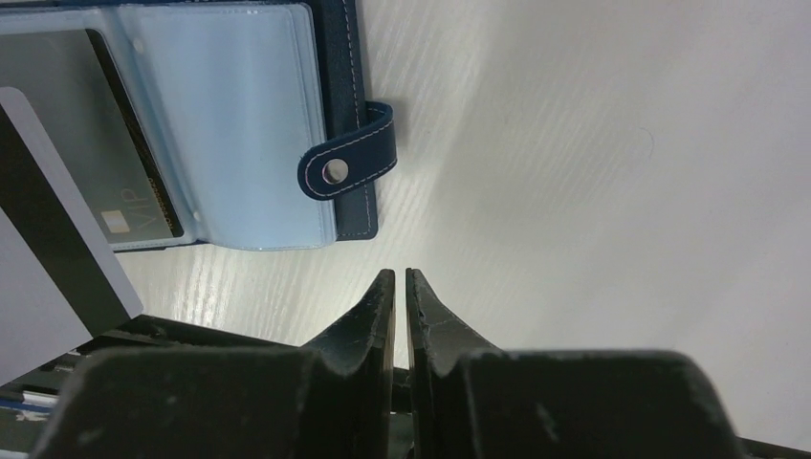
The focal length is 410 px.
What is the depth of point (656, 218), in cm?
19.9
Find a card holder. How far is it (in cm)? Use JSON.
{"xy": [201, 56], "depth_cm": 14.5}
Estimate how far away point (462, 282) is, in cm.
21.8
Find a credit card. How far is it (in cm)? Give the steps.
Location: (57, 64)
Endpoints: (40, 32), (126, 242)
Span in the image = sqrt((126 - 40)^2 + (242 - 32)^2) = 227 px
Actual span: about 8.5 cm
Distance from the camera = focal length * actual span / span in the image = 410 * 8.5 / 227 = 15.4 cm
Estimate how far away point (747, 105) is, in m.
0.171
